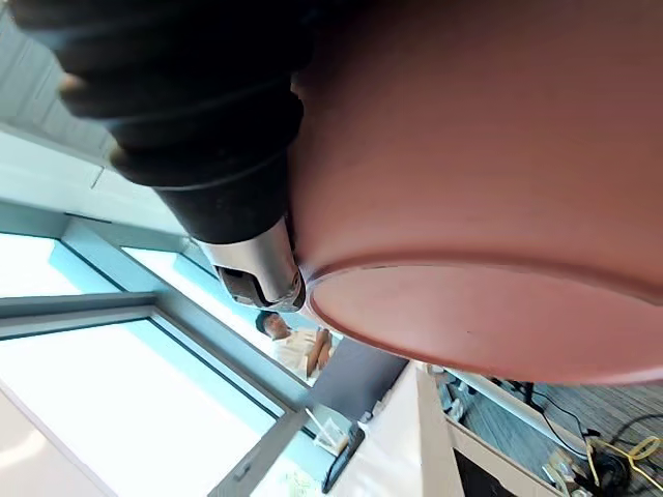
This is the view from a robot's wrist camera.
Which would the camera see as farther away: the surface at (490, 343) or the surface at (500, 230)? the surface at (490, 343)
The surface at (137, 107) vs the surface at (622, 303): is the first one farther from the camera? no
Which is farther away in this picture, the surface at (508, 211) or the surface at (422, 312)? the surface at (422, 312)
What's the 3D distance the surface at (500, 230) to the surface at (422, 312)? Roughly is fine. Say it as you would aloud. six centimetres
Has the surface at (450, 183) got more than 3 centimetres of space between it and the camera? yes
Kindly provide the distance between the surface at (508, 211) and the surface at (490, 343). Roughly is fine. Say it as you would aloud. nine centimetres
